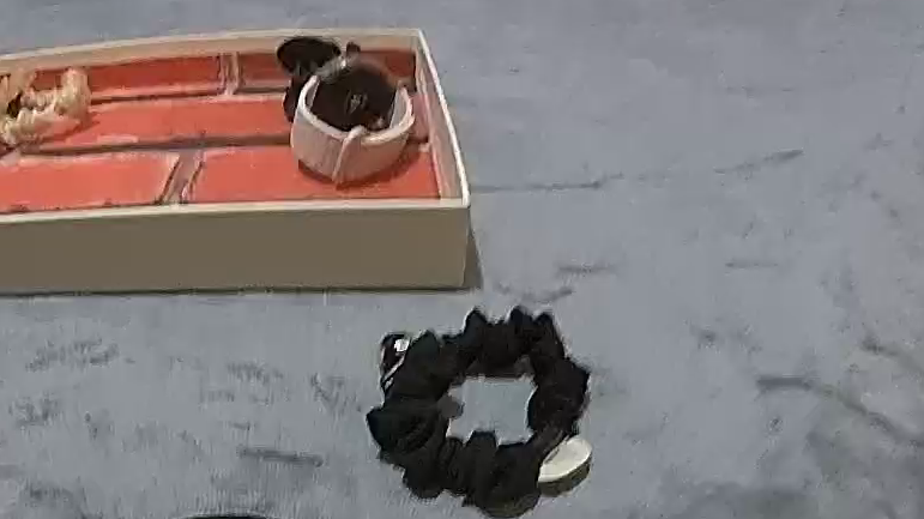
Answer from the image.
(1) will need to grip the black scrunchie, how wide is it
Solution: 50 mm
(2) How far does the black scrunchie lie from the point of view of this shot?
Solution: 188 mm
